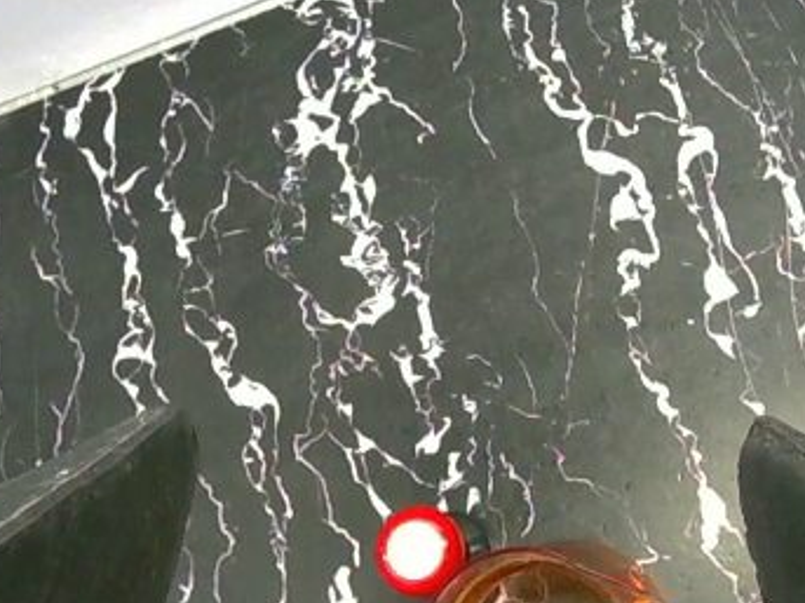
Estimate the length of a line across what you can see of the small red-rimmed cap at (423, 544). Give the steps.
Physical span ≈ 3.5 cm
Edge pixels: (387, 581), (450, 518)
Span in the image = √((450 - 387)² + (581 - 518)²) = 89 px
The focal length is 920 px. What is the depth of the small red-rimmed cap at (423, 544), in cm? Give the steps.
Distance from the camera = focal length × physical span / span in the image = 920 × 3.5 / 89 = 36.2 cm
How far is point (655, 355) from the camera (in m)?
0.440
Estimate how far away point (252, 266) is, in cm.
50.8
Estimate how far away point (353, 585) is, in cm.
44.3
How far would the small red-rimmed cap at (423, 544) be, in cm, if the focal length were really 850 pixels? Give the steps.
Distance from the camera = focal length × physical span / span in the image = 850 × 3.5 / 89 = 33.4 cm
